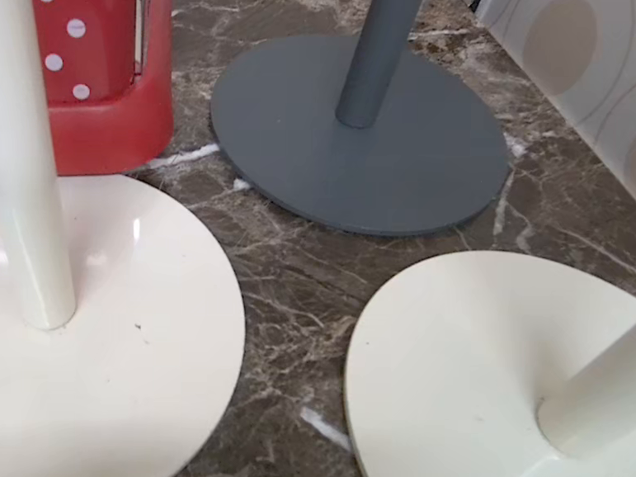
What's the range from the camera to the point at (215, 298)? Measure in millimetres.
199 millimetres

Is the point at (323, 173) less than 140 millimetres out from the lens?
Nope

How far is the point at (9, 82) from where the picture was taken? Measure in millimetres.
112 millimetres

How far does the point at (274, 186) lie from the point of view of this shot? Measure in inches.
9.6 inches

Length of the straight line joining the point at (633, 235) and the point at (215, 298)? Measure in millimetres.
185 millimetres

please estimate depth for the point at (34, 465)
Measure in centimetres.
14.5 centimetres

